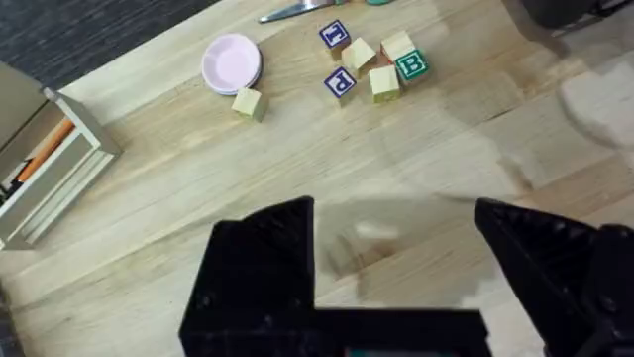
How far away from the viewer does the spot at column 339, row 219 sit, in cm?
Maybe 42.4 centimeters.
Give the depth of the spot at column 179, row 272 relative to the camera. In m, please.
Roughly 0.449 meters.
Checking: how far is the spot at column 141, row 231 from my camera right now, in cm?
46.9 centimeters or so.
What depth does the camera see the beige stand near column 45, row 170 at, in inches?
Around 18.3 inches.
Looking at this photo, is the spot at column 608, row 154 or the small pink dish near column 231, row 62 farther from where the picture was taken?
I think the small pink dish near column 231, row 62.
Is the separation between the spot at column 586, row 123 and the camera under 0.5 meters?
Yes
